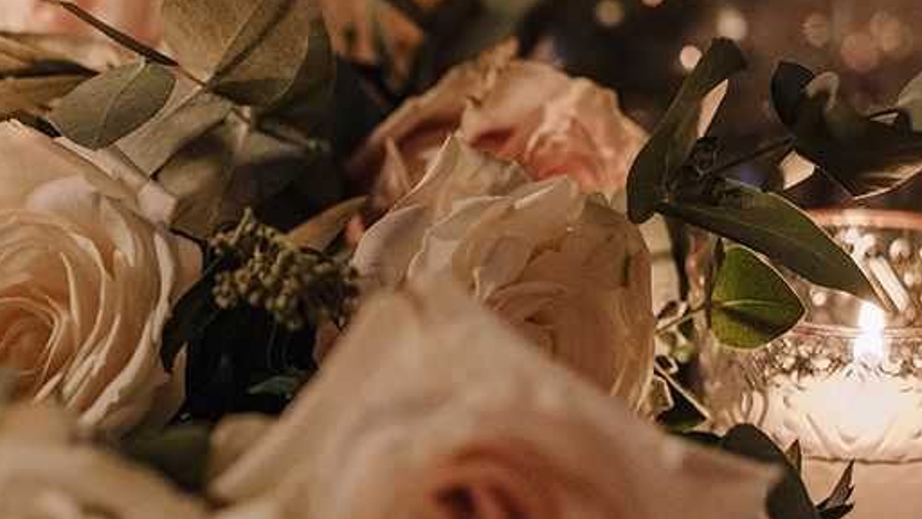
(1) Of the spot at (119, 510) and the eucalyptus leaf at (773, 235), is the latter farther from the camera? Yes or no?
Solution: yes
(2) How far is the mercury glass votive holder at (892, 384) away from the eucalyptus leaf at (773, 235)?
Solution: ~9.2 cm
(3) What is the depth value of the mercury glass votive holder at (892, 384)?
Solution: ~62.0 cm
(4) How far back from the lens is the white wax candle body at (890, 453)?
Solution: ~62.7 cm
